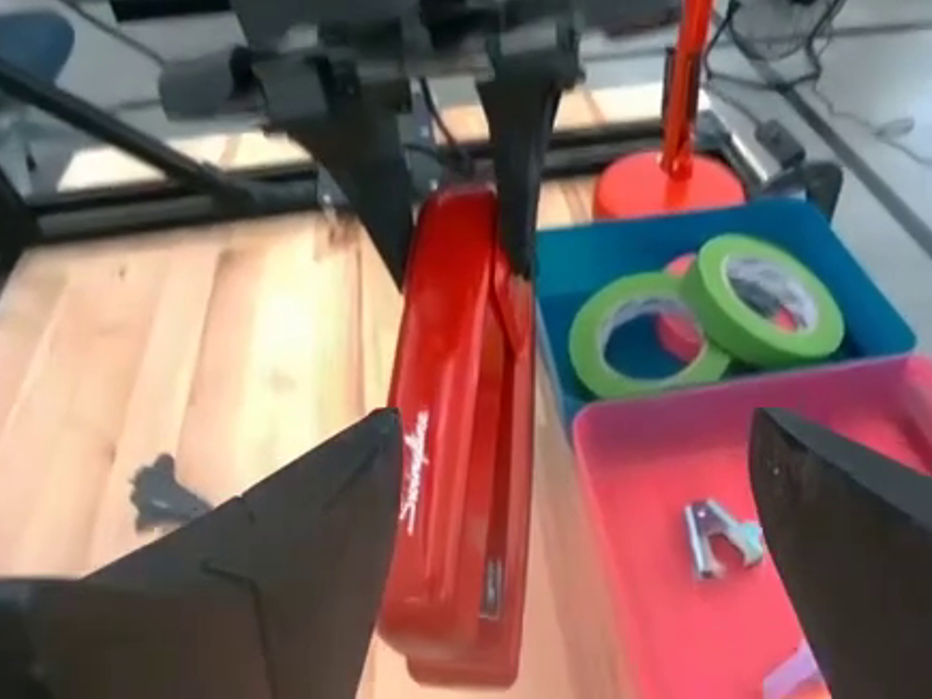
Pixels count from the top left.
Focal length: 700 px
To place the tape at the red stapler, the robot would have to move it horizontally to the left in the image.
toward the red stapler, the camera-relative depth direction for the tape: closer
